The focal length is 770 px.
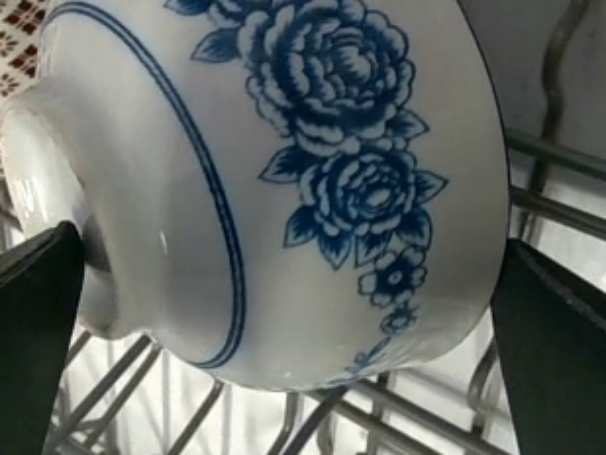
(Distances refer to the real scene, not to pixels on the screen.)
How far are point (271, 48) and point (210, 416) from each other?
0.637 feet

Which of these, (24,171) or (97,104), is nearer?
(97,104)

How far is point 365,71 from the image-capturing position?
0.114m

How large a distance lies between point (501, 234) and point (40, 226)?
8.7cm

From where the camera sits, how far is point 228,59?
0.367 ft

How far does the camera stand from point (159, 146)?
0.115 metres

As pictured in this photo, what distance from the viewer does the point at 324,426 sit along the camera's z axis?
24.4 centimetres

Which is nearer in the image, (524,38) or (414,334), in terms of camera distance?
(414,334)

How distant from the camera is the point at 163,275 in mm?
122

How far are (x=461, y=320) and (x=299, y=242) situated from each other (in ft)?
0.120

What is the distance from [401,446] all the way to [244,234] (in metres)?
0.127

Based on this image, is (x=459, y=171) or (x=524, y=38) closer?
(x=459, y=171)

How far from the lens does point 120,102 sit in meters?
0.118

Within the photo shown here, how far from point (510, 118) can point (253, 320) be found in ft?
0.259

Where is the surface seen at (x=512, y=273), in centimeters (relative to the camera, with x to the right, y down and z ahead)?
(3.7, 0.8, 13.5)

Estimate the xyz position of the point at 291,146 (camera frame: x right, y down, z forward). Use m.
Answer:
(-0.002, -0.012, 0.113)

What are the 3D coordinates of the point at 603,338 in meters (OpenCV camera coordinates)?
(0.037, 0.014, 0.095)

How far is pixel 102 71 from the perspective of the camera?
120 mm

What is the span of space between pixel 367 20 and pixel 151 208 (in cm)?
4.4

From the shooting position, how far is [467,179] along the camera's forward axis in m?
0.122

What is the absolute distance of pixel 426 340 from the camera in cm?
13.4
